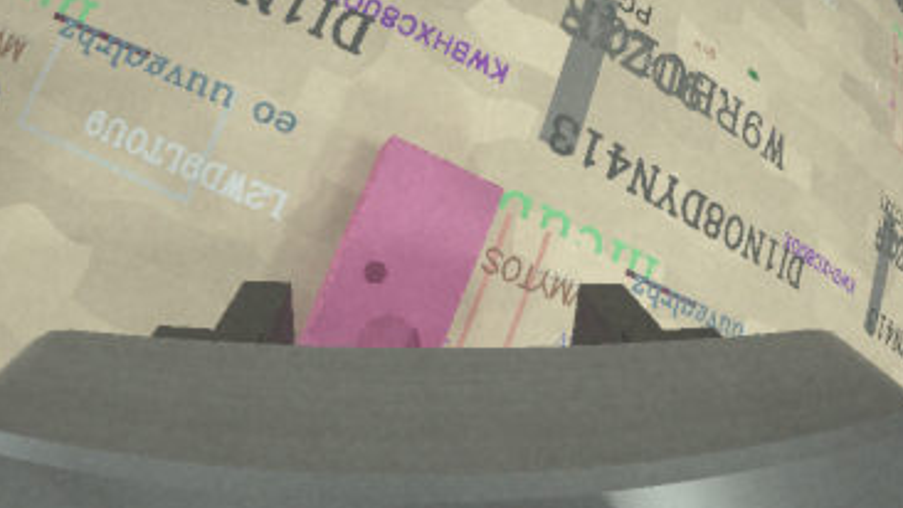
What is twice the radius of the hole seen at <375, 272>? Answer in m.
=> 0.007
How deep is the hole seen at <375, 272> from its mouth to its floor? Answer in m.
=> 0.004
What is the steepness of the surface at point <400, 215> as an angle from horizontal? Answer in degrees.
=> 0
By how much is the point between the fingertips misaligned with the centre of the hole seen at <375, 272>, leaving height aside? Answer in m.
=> 0.016
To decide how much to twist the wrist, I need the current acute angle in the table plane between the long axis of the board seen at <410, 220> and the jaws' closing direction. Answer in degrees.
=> 68
